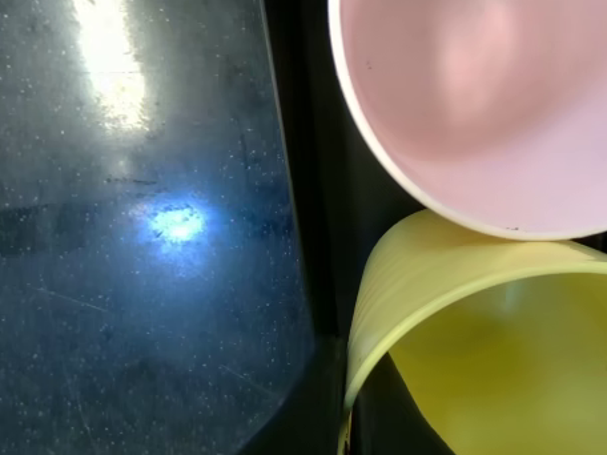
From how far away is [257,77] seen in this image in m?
0.14

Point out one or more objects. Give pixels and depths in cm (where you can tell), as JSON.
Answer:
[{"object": "speckled desk", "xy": [84, 257], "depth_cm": 15.9}, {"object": "pale pink cup", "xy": [549, 99], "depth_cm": 12.0}, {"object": "yellow cup", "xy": [535, 350]}]

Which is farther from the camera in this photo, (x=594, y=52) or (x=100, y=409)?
(x=100, y=409)

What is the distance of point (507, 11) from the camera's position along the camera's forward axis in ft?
0.42

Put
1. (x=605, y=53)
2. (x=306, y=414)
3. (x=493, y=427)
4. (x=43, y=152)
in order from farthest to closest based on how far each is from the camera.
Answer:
(x=43, y=152), (x=493, y=427), (x=605, y=53), (x=306, y=414)

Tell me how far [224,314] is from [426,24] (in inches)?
4.89

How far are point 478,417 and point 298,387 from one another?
0.271 ft

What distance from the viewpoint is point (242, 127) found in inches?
5.89

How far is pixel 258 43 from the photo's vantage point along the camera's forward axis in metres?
0.14

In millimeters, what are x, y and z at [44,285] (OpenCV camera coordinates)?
(-94, 21, 161)

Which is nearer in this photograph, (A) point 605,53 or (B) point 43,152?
(A) point 605,53

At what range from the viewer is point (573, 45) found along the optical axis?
4.53 inches

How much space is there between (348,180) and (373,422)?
0.10 m

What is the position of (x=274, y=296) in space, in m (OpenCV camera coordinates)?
(-0.011, 0.026, 0.167)

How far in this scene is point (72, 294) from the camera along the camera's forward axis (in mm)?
163

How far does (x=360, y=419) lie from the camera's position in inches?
2.65

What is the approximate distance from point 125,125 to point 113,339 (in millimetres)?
81

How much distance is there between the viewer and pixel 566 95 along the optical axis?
11.5 cm
